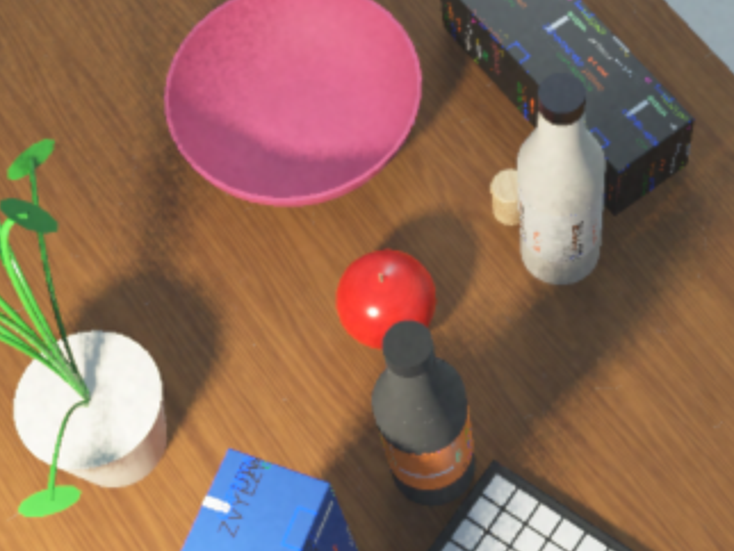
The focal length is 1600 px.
**At what distance from the camera does the bowl @ (292, 94) appear? Reply in plain English.**
Estimated at 1.29 meters.

**Depth to the surface at (94, 137), please. Reply in plain English.**
Its depth is about 1.29 meters.

**quick q: the surface at (217, 51) under 0.8 meters from the cam? True or false?**
false

